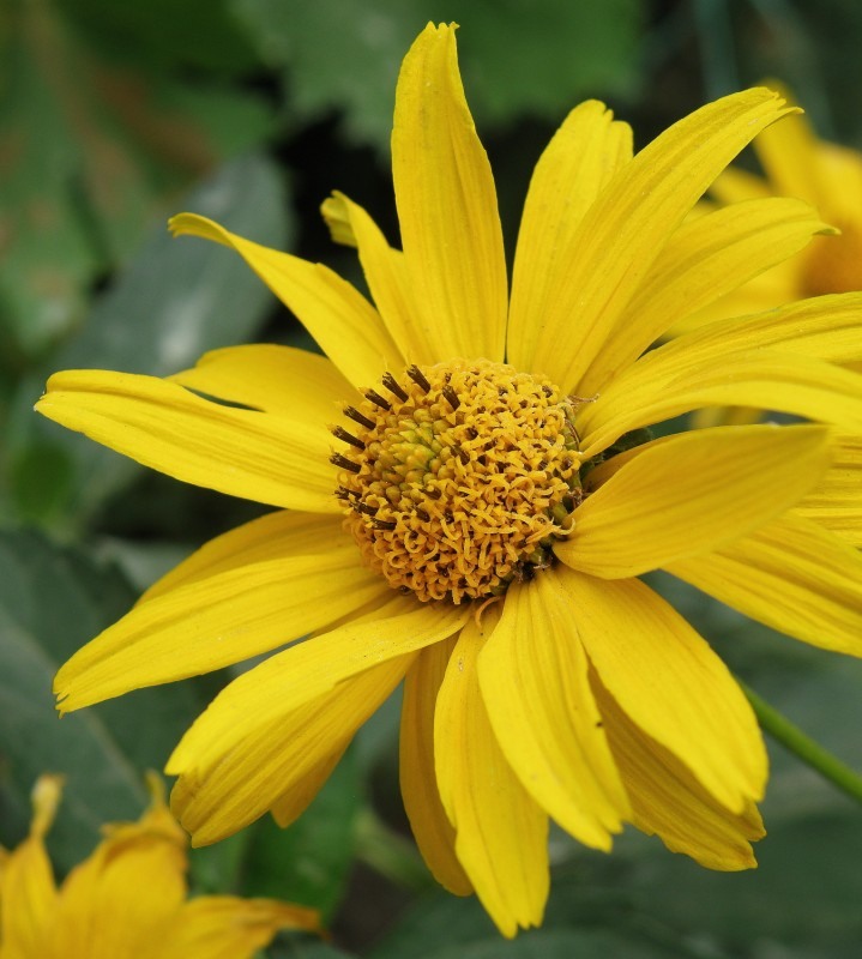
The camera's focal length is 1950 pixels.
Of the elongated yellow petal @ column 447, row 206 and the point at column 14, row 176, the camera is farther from the point at column 14, row 176.
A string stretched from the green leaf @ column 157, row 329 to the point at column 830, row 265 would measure 7.6 cm.
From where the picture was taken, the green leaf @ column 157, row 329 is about 22.4 cm away.
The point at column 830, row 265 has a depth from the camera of 20.5 cm.
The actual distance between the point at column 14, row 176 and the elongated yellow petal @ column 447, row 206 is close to 13.9 cm.
